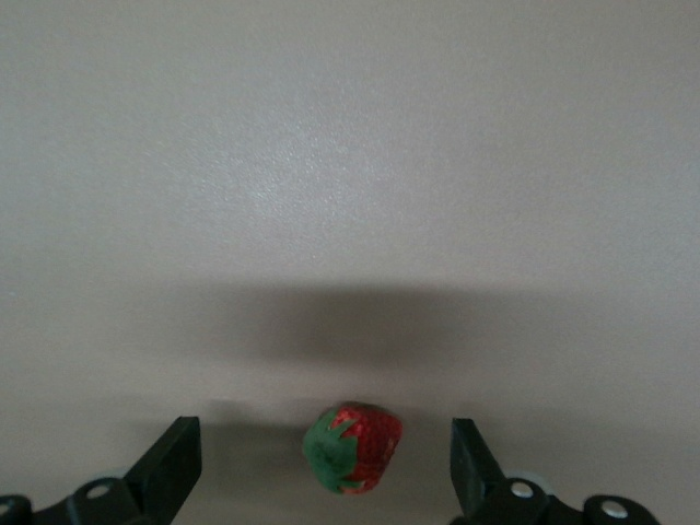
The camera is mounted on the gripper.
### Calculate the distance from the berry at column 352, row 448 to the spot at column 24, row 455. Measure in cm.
12.9

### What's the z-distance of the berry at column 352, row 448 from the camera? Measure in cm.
14.5

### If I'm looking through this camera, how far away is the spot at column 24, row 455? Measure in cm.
16.4

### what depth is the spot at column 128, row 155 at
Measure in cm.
15.7

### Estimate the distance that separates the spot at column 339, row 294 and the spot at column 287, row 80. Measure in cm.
8.2

